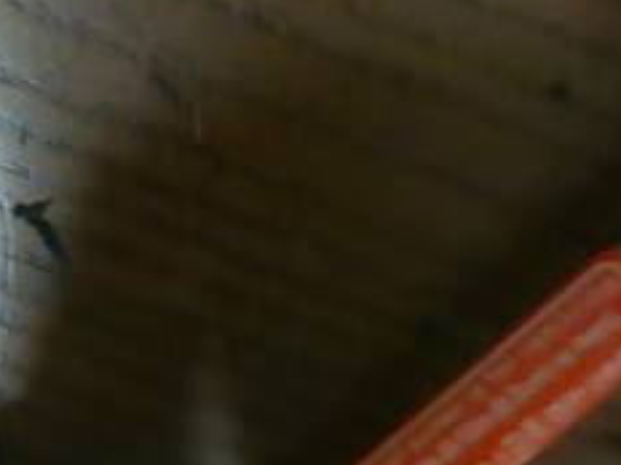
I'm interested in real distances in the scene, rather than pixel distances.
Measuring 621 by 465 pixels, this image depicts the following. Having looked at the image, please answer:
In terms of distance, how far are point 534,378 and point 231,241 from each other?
2.9cm

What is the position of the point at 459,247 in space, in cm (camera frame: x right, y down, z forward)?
(1.3, 0.2, 8.5)

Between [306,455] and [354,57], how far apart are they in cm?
4.0

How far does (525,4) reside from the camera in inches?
3.11

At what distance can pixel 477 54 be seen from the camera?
8.0 centimetres

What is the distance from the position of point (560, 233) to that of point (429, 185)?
13mm

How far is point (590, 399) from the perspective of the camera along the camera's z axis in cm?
7.7

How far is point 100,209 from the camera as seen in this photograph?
7.9 cm

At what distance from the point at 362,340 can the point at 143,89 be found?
0.104ft

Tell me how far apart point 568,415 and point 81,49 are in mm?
52

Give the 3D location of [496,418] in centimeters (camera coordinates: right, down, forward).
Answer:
(1.6, 1.6, 7.8)

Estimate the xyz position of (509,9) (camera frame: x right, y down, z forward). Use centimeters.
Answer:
(1.6, -1.8, 7.9)

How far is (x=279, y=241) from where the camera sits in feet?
0.27

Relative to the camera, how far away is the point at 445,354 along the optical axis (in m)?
0.09

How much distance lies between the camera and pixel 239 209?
81mm

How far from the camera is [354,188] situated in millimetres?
81

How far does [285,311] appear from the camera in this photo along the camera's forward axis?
8.4 centimetres
